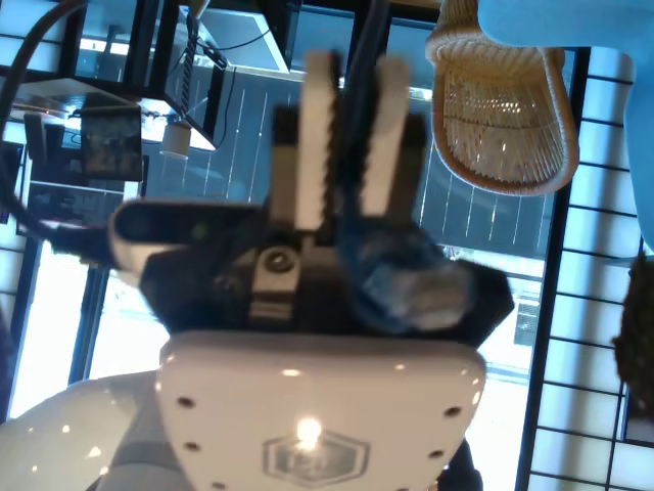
[request] Distance of the spot at pixel (609, 78) from the lens? A rough figure will do. Reply in plain English.
[reply] The camera sees the spot at pixel (609, 78) at a depth of 7 feet.
[request] What's the range from the camera to the spot at pixel (569, 268)? A rough figure will do. Reply in plain English.
[reply] The spot at pixel (569, 268) appears at a camera distance of 7 feet.
[request] Estimate the camera's range to the spot at pixel (532, 403). A rough figure will do. Reply in plain English.
[reply] The picture puts the spot at pixel (532, 403) at a depth of 7 feet.
[request] Say how far the spot at pixel (608, 296) is from the spot at pixel (550, 135). A rough figure will do. Reply in plain English.
[reply] Taking depth into account, the spot at pixel (608, 296) and the spot at pixel (550, 135) are 2 feet apart.
[request] What's the range from the camera to the spot at pixel (454, 159)? A rough figure will do. Reply in plain English.
[reply] The estimated depth of the spot at pixel (454, 159) from the camera is 7 feet.
